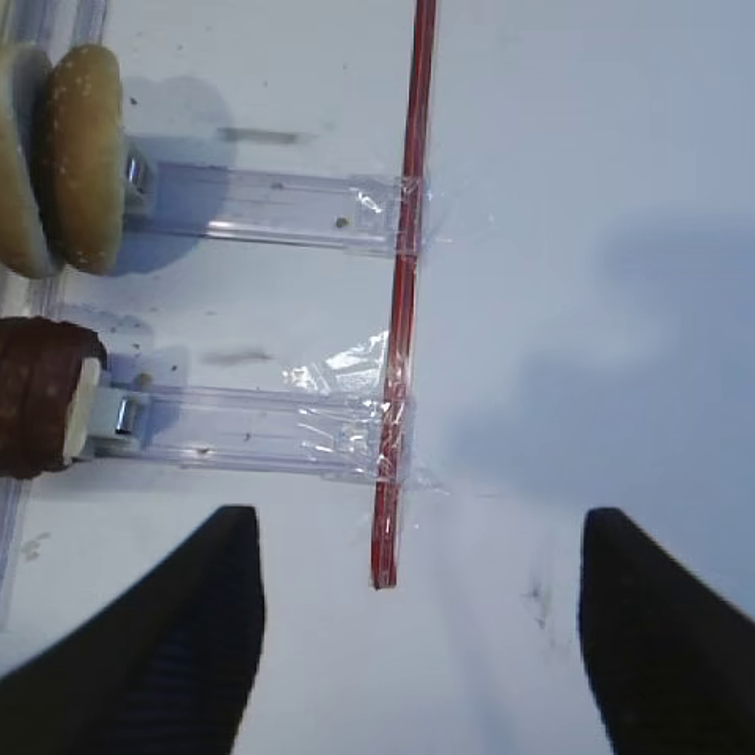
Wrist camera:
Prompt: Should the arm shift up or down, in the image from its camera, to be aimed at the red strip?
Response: up

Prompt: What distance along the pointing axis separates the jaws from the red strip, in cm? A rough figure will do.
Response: 30

